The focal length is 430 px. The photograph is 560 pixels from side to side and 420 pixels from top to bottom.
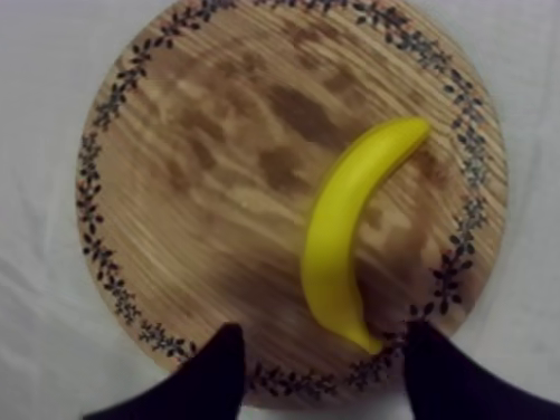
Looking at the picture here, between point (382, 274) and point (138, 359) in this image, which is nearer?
point (382, 274)

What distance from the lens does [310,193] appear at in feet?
1.020

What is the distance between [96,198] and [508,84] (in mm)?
343

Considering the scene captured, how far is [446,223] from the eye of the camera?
11.21 inches

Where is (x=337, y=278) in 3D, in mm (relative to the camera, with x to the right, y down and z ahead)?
(39, 47, 291)

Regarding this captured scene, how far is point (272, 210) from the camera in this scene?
0.319m

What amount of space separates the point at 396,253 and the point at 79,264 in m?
0.281

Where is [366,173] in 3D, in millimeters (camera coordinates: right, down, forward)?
(57, -24, 284)

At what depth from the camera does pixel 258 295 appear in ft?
1.057

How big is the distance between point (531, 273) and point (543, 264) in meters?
0.012

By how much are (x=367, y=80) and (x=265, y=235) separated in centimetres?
13.5

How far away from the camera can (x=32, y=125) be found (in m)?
0.386

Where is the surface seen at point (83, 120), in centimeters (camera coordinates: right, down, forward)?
(-18.5, -8.4, 36.9)

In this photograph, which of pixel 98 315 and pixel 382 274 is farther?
pixel 98 315

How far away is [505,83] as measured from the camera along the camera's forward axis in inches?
10.55

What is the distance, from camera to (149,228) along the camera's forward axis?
34.2 centimetres

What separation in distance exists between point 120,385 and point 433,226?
31.4cm

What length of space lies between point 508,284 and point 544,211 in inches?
2.33

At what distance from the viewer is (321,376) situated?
0.314 metres

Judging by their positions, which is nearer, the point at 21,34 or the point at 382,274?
the point at 382,274

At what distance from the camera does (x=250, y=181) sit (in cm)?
32.2
